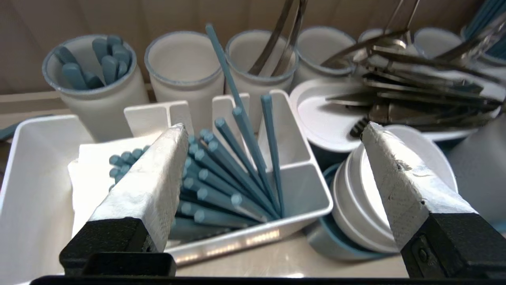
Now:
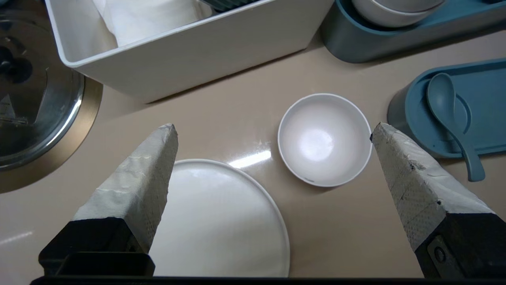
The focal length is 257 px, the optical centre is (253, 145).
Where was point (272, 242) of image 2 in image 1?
out of view
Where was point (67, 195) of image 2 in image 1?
out of view
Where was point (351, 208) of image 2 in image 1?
out of view
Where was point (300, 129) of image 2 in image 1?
out of view
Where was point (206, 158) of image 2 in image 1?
out of view
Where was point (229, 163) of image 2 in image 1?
out of view
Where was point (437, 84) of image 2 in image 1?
out of view
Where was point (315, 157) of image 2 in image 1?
out of view
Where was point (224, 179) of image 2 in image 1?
out of view
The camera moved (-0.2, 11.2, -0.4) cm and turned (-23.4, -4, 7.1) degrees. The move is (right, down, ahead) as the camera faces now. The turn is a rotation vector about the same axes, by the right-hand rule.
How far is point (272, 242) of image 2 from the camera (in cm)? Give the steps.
Same point in image 1: out of view, so can't triangulate
Depth by eye ≈ 37.9 cm
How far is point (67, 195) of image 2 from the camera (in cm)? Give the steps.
Same point in image 1: out of view, so can't triangulate
Depth by eye ≈ 40.1 cm
